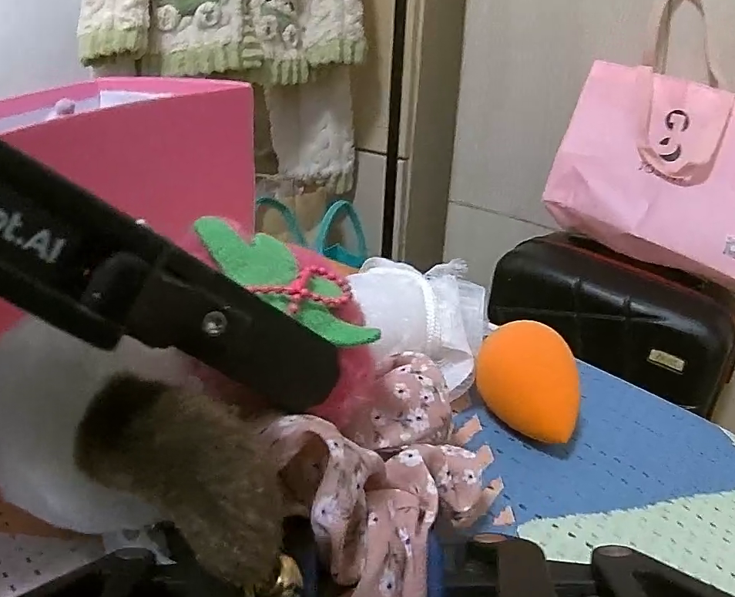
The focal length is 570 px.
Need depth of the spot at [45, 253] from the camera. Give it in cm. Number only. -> 7.1
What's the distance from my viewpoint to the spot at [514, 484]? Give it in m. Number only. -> 0.192
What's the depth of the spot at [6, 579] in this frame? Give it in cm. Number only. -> 13.7
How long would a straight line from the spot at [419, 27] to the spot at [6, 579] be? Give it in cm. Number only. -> 119.9
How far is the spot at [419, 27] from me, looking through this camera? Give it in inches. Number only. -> 43.9
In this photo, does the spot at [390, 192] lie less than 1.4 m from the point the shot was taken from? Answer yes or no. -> Yes.
